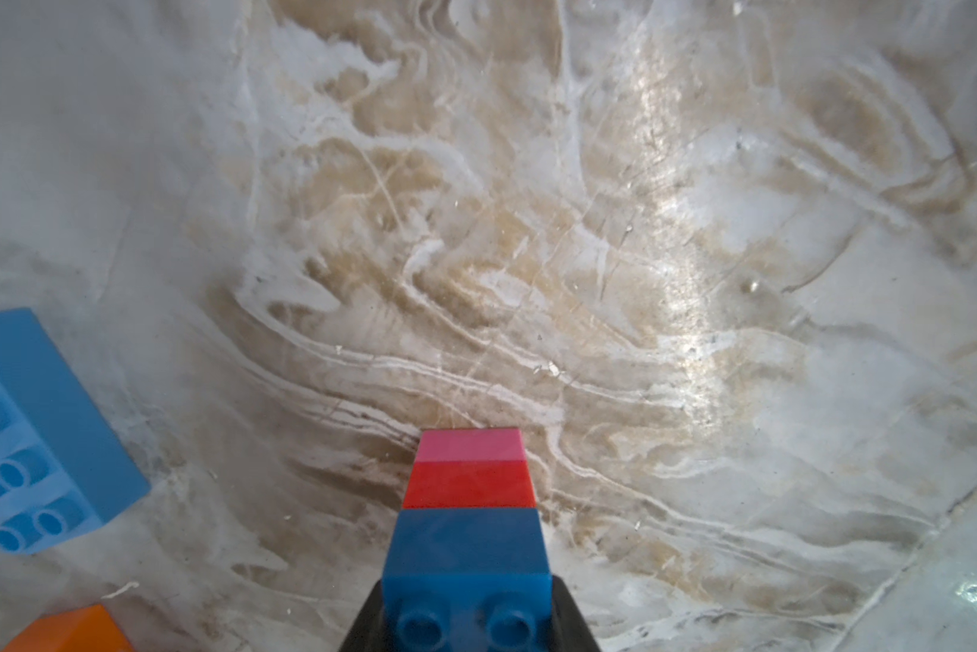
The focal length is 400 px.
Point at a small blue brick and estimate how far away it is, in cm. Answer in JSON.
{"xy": [467, 582], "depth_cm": 7.4}
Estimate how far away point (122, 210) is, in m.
0.11
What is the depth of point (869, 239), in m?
0.11
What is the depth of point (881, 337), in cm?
11.6
